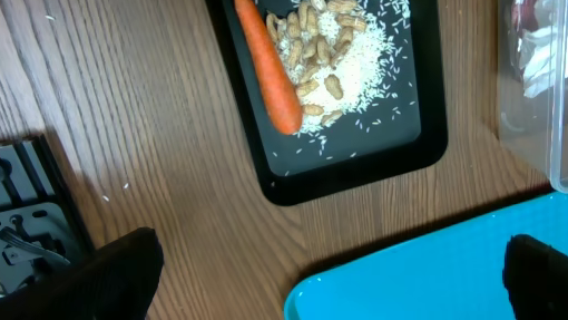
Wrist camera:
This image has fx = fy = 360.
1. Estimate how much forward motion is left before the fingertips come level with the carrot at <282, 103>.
approximately 23 centimetres
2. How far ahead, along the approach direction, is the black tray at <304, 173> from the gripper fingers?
approximately 25 centimetres
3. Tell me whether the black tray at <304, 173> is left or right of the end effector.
left
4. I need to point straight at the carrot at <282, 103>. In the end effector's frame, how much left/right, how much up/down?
left 5 centimetres, down 6 centimetres
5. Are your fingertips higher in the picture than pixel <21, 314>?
yes
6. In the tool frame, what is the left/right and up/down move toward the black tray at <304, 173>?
left 3 centimetres, down 14 centimetres
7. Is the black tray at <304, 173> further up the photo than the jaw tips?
yes
